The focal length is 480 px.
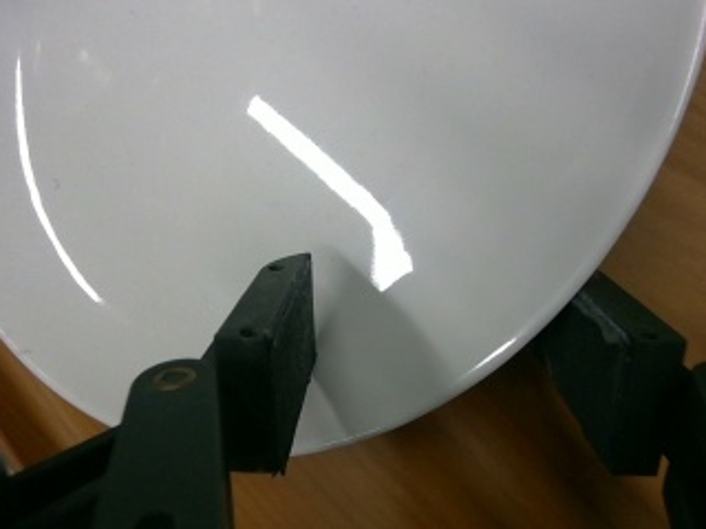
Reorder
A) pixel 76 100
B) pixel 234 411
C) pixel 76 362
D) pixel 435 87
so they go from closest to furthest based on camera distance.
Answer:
pixel 234 411 < pixel 435 87 < pixel 76 362 < pixel 76 100

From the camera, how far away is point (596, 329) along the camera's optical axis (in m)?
0.069

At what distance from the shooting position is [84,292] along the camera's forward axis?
12.1 cm

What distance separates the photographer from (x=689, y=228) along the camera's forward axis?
9.9 centimetres

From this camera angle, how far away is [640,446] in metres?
0.066

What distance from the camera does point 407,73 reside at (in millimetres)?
94

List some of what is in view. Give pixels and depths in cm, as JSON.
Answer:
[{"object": "glossy plate", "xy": [305, 133], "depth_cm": 10.2}]

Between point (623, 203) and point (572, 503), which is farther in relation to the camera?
point (572, 503)

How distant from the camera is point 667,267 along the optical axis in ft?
0.326

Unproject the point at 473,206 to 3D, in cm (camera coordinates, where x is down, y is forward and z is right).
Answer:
(-1.1, 8.6, 2.2)

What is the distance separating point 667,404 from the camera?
64mm

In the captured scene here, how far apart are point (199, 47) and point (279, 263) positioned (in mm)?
66

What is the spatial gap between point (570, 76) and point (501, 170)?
1.9 cm

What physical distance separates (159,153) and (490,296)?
0.088m

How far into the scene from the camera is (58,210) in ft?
0.429

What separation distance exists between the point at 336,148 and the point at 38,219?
8.7 cm

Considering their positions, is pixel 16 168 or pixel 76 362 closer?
pixel 76 362

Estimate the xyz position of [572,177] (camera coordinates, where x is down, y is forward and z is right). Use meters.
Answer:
(-0.014, 0.077, 0.036)
